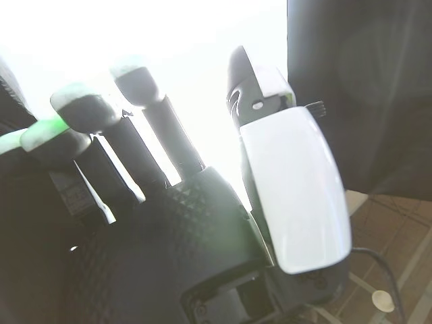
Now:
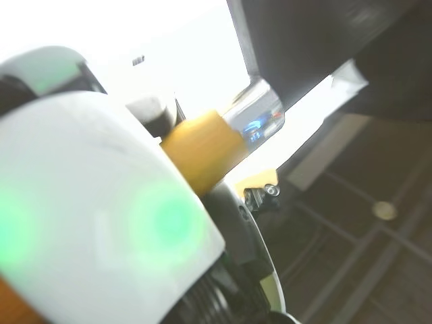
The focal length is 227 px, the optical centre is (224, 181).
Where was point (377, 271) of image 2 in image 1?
out of view
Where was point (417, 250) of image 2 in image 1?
out of view
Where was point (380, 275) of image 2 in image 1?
out of view
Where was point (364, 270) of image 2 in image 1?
out of view
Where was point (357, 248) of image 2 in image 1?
out of view
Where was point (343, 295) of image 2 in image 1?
out of view
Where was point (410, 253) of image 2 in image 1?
out of view
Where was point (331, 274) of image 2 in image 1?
out of view
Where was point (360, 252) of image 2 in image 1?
out of view
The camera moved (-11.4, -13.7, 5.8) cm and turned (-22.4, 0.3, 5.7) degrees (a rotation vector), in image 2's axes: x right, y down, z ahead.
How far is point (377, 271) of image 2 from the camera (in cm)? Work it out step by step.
In image 1: out of view, so can't triangulate
Depth ~ 187.4 cm
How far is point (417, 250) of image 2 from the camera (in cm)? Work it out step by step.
In image 1: out of view, so can't triangulate
Depth ~ 186.8 cm
